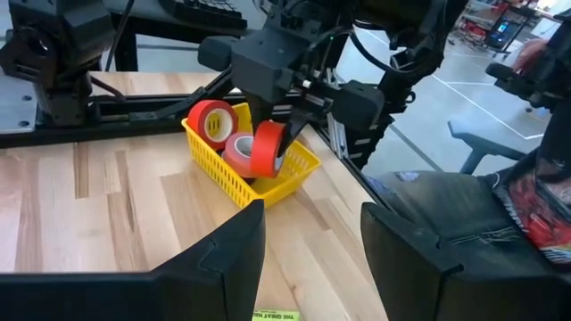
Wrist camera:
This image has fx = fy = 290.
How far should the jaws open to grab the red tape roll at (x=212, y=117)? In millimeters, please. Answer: 53 millimeters.
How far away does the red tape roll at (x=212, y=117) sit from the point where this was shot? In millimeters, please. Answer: 340 millimeters.
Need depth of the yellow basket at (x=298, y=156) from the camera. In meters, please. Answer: 0.370 meters.
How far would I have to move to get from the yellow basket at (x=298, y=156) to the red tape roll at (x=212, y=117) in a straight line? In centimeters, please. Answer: 11.5 centimeters.
